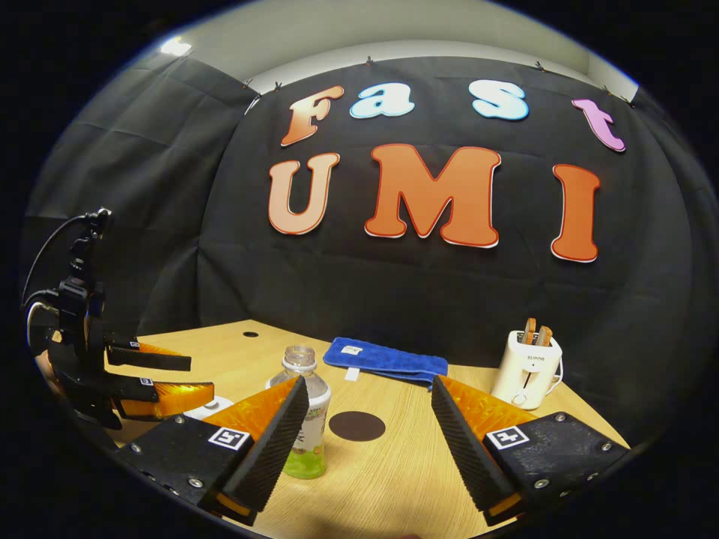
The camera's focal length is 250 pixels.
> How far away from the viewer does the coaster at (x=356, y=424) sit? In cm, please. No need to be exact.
30 centimetres
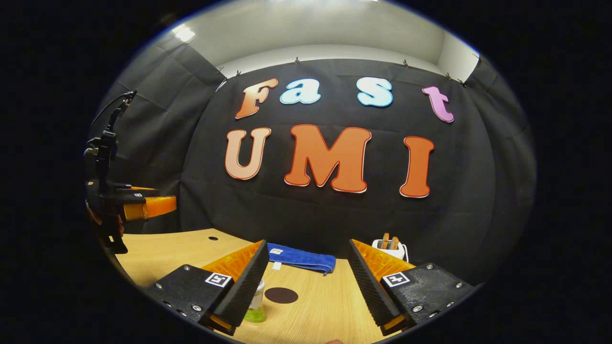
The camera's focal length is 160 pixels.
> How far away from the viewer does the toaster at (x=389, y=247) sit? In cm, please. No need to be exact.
42 centimetres
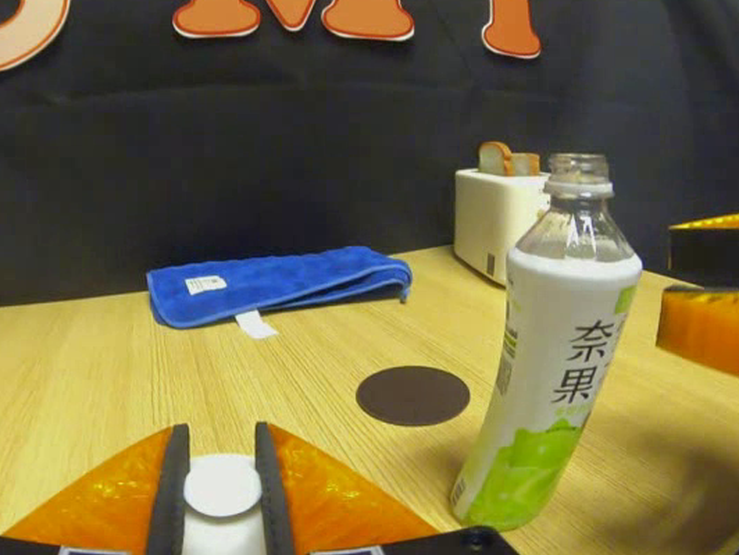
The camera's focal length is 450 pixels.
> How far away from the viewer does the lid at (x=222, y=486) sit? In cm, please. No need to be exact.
11 centimetres
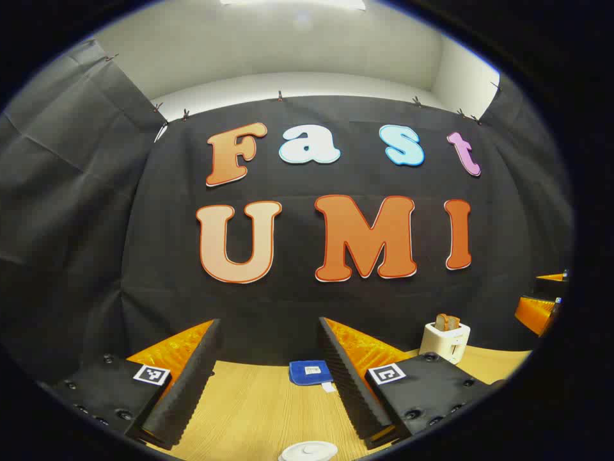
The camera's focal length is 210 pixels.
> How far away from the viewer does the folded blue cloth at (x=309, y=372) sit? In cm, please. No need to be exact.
53 centimetres
